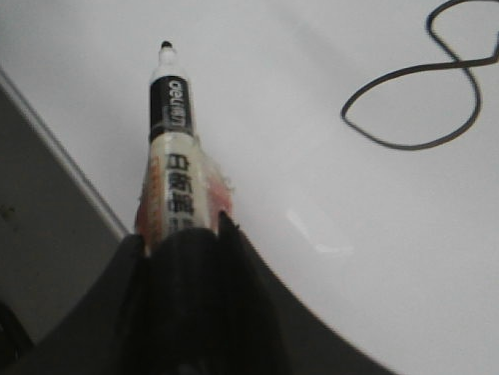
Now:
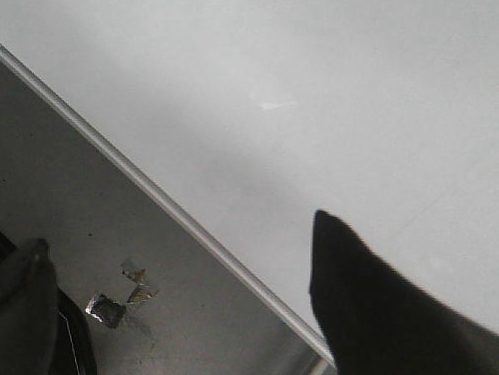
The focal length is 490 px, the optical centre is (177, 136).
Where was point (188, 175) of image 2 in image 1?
hidden
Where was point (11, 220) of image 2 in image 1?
[37, 318]
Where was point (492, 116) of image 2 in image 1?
out of view
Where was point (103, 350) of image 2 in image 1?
out of view
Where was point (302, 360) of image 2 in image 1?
out of view
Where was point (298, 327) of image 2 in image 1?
out of view
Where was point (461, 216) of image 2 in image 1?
out of view
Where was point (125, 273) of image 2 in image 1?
out of view
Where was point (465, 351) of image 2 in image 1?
on the gripper
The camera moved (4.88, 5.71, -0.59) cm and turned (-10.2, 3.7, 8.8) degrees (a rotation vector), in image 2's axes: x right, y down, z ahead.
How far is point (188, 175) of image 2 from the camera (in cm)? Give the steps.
Same point in image 1: hidden, so can't triangulate
Depth by eye ≈ 42.5 cm
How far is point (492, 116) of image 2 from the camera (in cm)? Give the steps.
Same point in image 1: out of view, so can't triangulate
Depth by eye ≈ 26.9 cm
